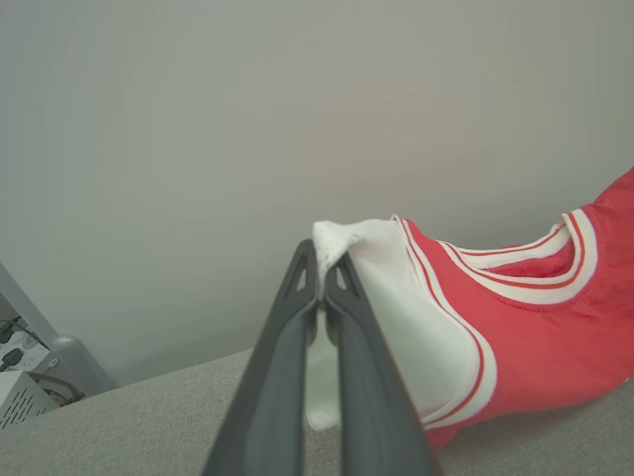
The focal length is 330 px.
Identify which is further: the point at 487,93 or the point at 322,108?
the point at 487,93

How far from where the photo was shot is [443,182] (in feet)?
1.608

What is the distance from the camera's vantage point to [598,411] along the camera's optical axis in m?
0.241

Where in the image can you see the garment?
(580, 330)

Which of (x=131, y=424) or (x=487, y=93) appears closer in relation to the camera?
(x=131, y=424)

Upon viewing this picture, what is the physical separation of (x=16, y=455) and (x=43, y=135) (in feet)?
1.003

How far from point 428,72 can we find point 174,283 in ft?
1.475

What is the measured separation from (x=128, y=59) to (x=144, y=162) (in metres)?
0.110

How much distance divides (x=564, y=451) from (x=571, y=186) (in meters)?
0.504

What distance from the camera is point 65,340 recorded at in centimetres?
48.0

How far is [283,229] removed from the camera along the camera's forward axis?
465mm

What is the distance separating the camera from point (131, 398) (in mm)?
293

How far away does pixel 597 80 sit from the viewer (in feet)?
1.501

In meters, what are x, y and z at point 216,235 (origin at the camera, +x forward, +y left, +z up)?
(0.444, 0.141, 0.004)

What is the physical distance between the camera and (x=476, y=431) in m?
0.236

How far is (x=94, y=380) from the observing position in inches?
20.75

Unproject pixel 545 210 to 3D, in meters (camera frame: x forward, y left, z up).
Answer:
(0.579, -0.410, 0.050)
